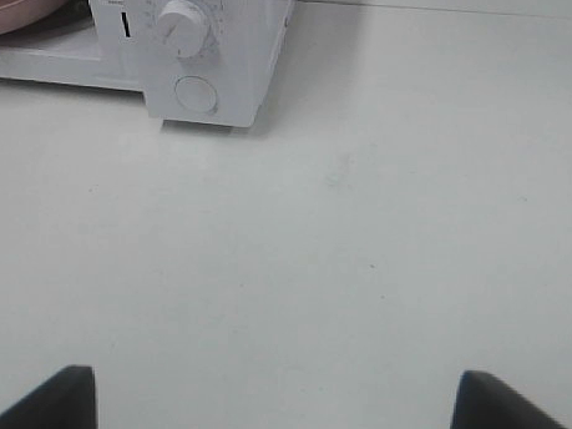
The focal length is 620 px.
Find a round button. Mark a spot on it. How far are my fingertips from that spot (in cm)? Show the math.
Where the fingertips would meet: at (279, 413), depth ≈ 12.0 cm
Round button: at (182, 24), depth ≈ 43.9 cm
Forward = object depth - fingertip depth = 43.9 - 12.0 = 31.9 cm
Right of the fingertips ≈ -6.7 cm
Down from the fingertips ≈ -19.1 cm
Total distance = √(forward² + right² + down²) = √(31.9² + (-6.7)² + (-19.1)²) = 37.8 cm
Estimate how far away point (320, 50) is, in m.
0.62
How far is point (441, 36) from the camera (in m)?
0.63
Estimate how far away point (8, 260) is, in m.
0.46
